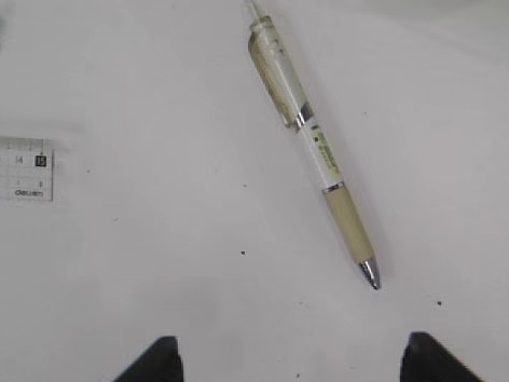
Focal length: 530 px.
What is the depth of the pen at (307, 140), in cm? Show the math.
True span ≈ 13.8 cm
Edge pixels: (253, 21), (376, 288)
Span in pixels = sqrt((376 - 253)^2 + (288 - 21)^2) = 294 px
Distance = focal length * true span / span in pixels = 530 * 13.8 / 294 = 24.9 cm
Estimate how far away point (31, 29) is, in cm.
25.2
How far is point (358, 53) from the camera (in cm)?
25.5
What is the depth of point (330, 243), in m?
0.264
